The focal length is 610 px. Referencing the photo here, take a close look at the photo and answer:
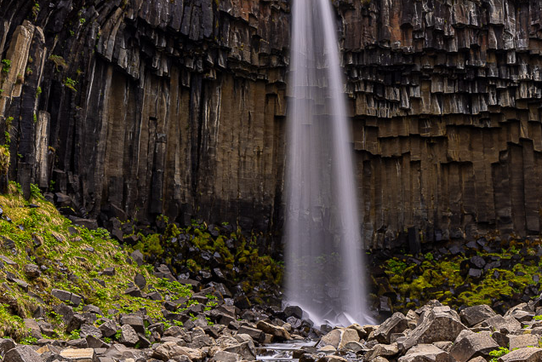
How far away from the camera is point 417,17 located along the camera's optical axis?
29.2 meters

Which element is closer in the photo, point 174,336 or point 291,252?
point 174,336

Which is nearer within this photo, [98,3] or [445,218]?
[98,3]

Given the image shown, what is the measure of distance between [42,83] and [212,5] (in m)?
8.89

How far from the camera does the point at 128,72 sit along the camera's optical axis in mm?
25522

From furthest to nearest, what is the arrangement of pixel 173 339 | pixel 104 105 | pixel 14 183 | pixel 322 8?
pixel 322 8 > pixel 104 105 > pixel 14 183 > pixel 173 339

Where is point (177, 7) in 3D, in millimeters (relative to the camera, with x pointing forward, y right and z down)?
(25854, -4063, -7540)

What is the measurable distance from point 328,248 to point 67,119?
1418cm

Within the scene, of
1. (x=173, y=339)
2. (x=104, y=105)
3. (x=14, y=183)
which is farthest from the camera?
(x=104, y=105)

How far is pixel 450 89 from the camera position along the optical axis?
30336 millimetres

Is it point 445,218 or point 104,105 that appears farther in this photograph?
point 445,218

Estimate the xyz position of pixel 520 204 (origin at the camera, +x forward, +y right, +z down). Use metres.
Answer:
(31.06, 12.15, 1.14)

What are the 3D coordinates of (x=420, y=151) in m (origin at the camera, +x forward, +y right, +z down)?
(31.93, 7.63, -1.55)

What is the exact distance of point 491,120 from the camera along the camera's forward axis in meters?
31.0

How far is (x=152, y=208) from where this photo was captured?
25983mm

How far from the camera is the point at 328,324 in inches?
953

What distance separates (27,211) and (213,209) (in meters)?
10.8

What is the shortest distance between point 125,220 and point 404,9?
16.4 m

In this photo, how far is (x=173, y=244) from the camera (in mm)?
24862

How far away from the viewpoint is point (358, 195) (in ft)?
105

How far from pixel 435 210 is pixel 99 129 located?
56.9 ft

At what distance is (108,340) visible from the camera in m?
13.2

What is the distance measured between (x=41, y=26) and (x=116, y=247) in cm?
845
